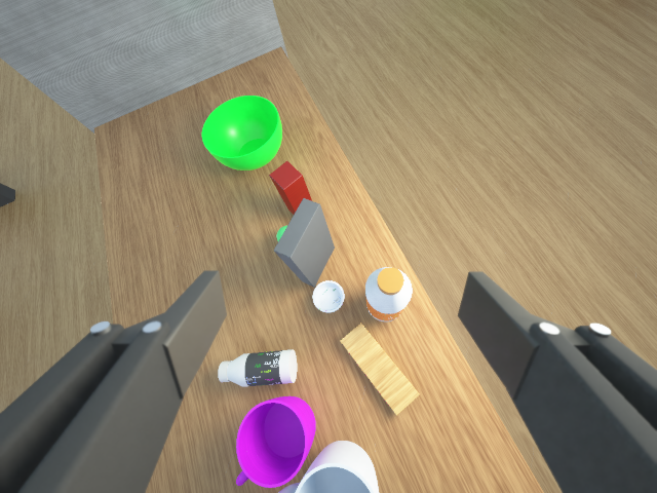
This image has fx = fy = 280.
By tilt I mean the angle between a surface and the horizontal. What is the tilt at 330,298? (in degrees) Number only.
0
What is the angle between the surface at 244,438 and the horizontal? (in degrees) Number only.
88
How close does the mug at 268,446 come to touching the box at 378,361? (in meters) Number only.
0.093
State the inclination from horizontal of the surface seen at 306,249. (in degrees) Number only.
90
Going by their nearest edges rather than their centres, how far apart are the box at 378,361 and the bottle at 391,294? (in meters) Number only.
0.021
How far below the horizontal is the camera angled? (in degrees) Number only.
67
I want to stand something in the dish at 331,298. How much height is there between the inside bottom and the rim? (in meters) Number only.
0.015
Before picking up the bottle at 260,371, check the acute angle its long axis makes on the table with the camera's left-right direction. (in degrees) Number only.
5
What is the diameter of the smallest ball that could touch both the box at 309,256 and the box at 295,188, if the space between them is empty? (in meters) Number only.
0.061
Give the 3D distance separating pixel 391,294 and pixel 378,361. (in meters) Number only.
0.150
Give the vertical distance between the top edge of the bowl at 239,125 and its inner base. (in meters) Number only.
0.079
